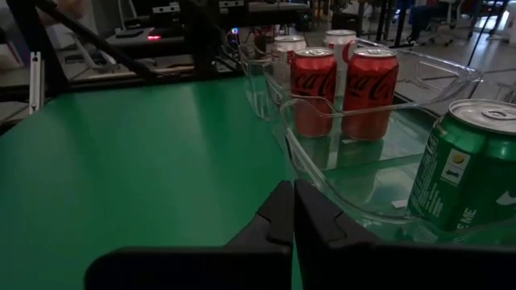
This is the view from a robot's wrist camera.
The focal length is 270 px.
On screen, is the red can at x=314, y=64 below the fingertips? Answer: nope
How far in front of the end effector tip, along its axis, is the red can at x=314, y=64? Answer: 26 cm
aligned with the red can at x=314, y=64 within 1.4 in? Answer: nope
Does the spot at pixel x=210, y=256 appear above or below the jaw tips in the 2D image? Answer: below
